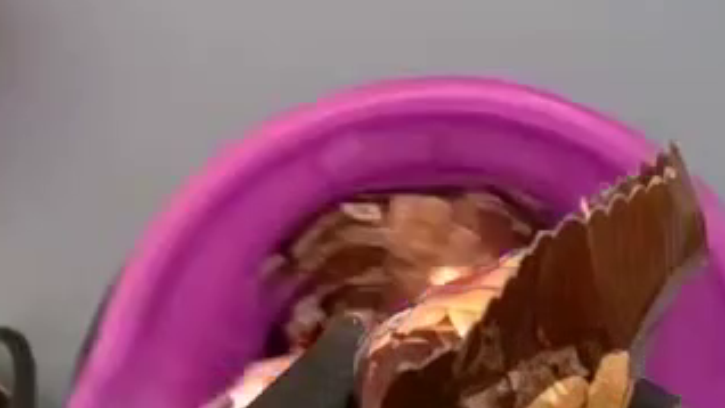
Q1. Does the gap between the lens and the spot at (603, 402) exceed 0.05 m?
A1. Yes.

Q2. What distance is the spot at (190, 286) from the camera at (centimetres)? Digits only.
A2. 19.1

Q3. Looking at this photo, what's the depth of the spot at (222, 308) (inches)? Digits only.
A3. 8.0

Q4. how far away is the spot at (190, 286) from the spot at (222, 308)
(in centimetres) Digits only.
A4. 1.7

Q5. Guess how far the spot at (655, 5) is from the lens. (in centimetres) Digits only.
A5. 30.9

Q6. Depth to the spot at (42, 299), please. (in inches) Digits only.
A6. 12.3

